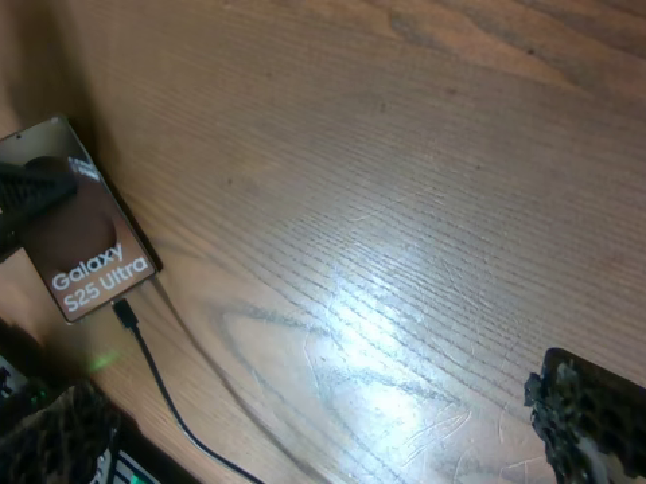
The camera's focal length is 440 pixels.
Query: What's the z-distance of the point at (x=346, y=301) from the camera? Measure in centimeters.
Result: 28.2 cm from the camera.
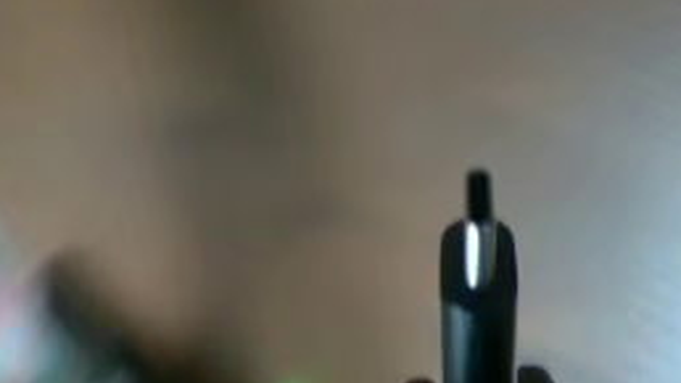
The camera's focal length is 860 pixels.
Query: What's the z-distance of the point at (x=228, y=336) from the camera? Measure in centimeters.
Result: 49.5 cm from the camera.
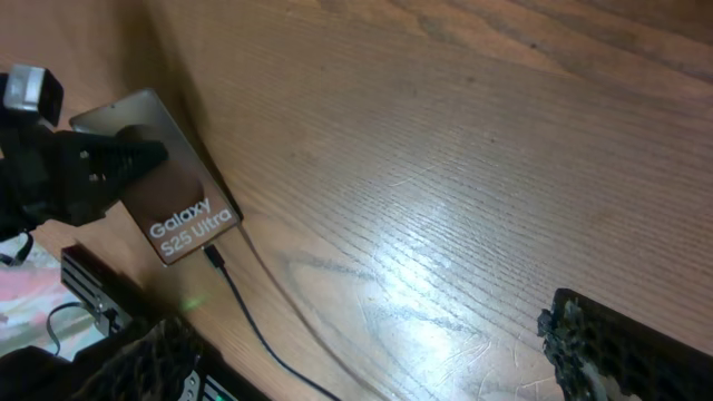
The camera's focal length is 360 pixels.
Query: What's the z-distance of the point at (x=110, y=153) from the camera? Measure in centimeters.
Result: 31.0 cm from the camera.
